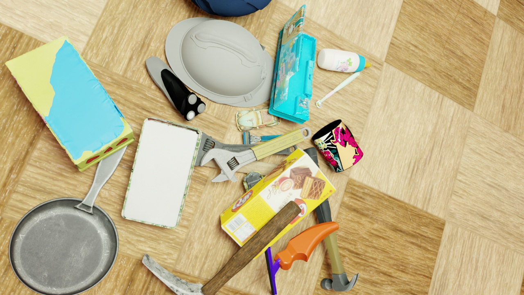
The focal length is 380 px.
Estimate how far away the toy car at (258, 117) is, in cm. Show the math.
Edges: (237, 126), (279, 118)
Physical size across the line of sight ≈ 9.8 cm
Apparent size = √((279 - 237)² + (126 - 118)²) = 43 px
Distance = focal length · physical size / apparent size = 380 · 9.8 / 43 = 86.6 cm
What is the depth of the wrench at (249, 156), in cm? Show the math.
Edges: (200, 161), (310, 135)
Physical size across the line of sight ≈ 24.8 cm
Apparent size = √((310 - 200)² + (161 - 135)²) = 113 px
Distance = focal length · physical size / apparent size = 380 · 24.8 / 113 = 83.4 cm
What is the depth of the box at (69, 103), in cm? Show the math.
Edges: (34, 49), (108, 156)
Physical size across the line of sight ≈ 24.1 cm
Apparent size = √((108 - 34)² + (156 - 49)²) = 130 px
Distance = focal length · physical size / apparent size = 380 · 24.1 / 130 = 70.4 cm
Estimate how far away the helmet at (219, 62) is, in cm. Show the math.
Edges: (167, 61), (273, 61)
Physical size across the line of sight ≈ 22.6 cm
Apparent size = 273 - 167 = 106 px
Distance = focal length · physical size / apparent size = 380 · 22.6 / 106 = 81.0 cm
